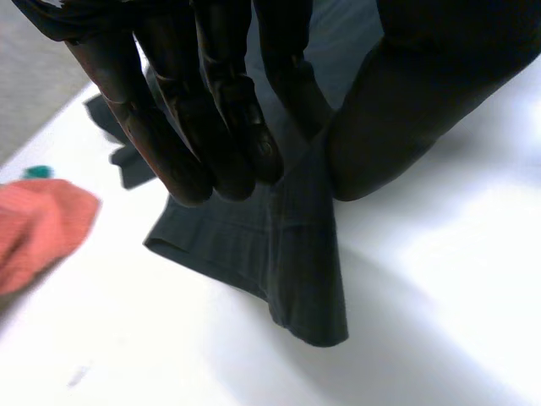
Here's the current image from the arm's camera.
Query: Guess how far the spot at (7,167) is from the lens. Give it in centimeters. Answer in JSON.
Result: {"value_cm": 63.4}
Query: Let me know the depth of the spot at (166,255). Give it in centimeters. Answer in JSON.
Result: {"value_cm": 28.0}
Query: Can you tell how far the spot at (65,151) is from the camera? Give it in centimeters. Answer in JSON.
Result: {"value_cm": 52.9}
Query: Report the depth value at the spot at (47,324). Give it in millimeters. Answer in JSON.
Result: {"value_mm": 308}
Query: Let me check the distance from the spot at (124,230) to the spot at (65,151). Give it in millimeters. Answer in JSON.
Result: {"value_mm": 288}
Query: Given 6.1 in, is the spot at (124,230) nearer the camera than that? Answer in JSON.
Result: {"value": false}
